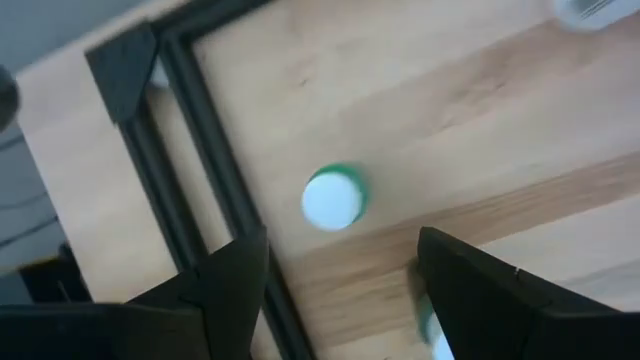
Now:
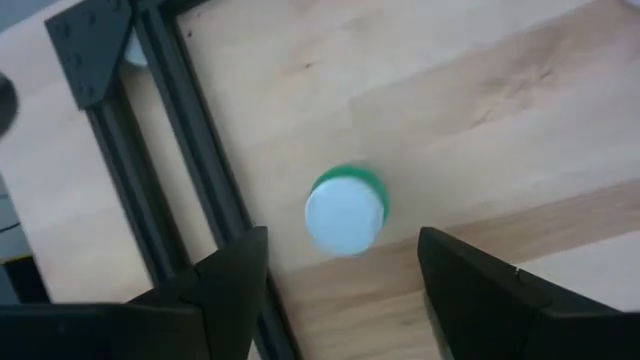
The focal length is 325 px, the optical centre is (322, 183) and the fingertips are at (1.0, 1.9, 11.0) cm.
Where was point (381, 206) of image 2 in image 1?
[360, 197]
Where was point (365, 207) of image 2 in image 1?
[348, 198]
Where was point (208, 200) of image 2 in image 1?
[223, 198]
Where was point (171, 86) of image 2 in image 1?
[189, 102]
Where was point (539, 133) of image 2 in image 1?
[497, 133]
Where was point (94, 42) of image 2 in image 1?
[126, 68]
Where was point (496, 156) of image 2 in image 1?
[462, 153]
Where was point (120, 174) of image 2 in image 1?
[148, 178]
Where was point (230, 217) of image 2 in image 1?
[242, 213]
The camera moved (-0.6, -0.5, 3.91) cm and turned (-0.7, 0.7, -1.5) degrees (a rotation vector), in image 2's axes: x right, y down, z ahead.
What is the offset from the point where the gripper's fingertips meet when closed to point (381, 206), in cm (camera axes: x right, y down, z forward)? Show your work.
In image 1: (360, 197)
Lens distortion: small
Corrected for the turn = (360, 197) rotated by (0.7, -0.7, 1.5) degrees = (356, 194)
Shift in x = 356 - 381 = -25 px
Pixels from centre = 356 - 322 = 34 px
Depth = (focal length * move right - pixels from centre * move ahead) / shift = (325 * (-0.6) - 34 * 3.91) / (-25) = (-195 - 132.94) / (-25) = -327.94 / (-25) = 13.1 cm
Right of the camera = (x - centre x) * depth / focal length = (381 - 322) * 13.1 / 325 = 2.4 cm
Down from the camera = (y - centre y) * depth / focal length = (206 - 183) * 13.1 / 325 = 0.9 cm
Offset = (right, down, depth) - fingertips = (2.4, 0.9, 13.1) - (1.0, 1.9, 11.0) = (1.4, -1.0, 2.1) cm
Between the fingers? no
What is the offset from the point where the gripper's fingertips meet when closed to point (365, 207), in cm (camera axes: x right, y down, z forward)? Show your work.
In image 1: (348, 198)
Lens distortion: small
Corrected for the turn = (348, 198) rotated by (0.7, -0.7, 1.5) degrees = (344, 195)
Shift in x = 344 - 365 = -21 px
Pixels from centre = 344 - 322 = 22 px
Depth = (focal length * move right - pixels from centre * move ahead) / shift = (325 * (-0.6) - 22 * 3.91) / (-21) = (-195 - 86.02) / (-21) = -281.02 / (-21) = 13.4 cm
Right of the camera = (x - centre x) * depth / focal length = (365 - 322) * 13.4 / 325 = 1.8 cm
Down from the camera = (y - centre y) * depth / focal length = (207 - 183) * 13.4 / 325 = 1.0 cm
Offset = (right, down, depth) - fingertips = (1.8, 1.0, 13.4) - (1.0, 1.9, 11.0) = (0.8, -0.9, 2.4) cm
Between the fingers? no
